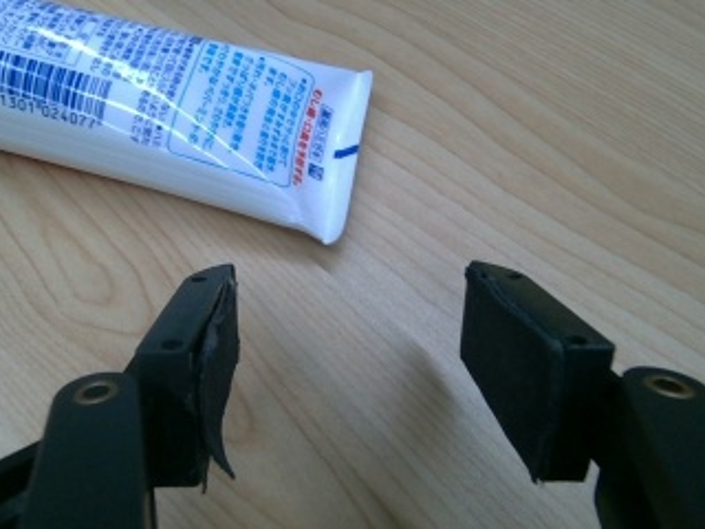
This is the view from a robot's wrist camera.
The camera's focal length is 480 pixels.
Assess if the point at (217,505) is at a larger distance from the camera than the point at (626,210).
no
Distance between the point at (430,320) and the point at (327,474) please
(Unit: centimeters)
4.7 cm
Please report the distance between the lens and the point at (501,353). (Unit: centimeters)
8.4 cm
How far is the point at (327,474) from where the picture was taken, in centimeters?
11.1 cm
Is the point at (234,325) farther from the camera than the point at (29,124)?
no
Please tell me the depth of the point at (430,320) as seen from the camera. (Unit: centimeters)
13.0 cm
